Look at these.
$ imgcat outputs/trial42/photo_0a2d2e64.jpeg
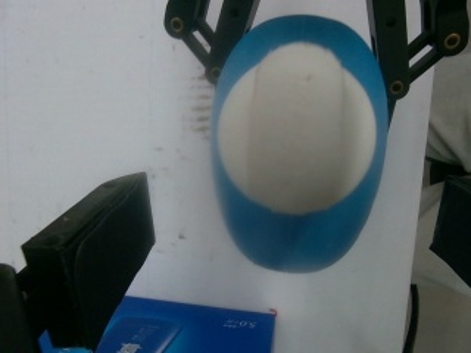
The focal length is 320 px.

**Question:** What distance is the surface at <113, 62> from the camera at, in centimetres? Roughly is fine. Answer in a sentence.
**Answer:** The camera depth at the surface at <113, 62> is 37 cm.

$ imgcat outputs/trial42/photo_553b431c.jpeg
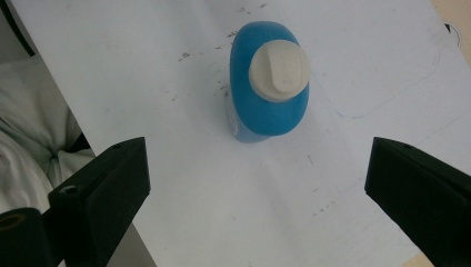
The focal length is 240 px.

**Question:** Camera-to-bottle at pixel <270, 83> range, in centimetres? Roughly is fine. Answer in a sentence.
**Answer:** The camera is separated from the bottle at pixel <270, 83> by 12 cm.

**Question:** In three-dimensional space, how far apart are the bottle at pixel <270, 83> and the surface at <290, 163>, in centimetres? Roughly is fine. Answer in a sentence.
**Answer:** In the real scene, the bottle at pixel <270, 83> and the surface at <290, 163> are separated by 21 cm, point to point.

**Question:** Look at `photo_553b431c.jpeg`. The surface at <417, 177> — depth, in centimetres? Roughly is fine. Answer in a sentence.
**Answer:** The camera depth at the surface at <417, 177> is 7 cm.

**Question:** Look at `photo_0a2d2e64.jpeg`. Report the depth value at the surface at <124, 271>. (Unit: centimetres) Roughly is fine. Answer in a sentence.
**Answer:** In camera coordinates, the surface at <124, 271> has a depth of 8 cm.

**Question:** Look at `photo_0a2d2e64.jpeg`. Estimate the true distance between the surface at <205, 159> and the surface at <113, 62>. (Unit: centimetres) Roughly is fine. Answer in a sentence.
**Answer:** The distance separating the surface at <205, 159> and the surface at <113, 62> is roughly 15 cm.

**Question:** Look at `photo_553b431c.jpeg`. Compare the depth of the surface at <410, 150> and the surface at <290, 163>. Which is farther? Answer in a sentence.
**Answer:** Of the two, the surface at <410, 150> and the surface at <290, 163>, the farther is the surface at <290, 163>.

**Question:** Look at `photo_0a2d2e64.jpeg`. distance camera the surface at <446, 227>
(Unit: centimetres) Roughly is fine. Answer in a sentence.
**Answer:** The distance from the camera to the surface at <446, 227> comes out to 8 cm.

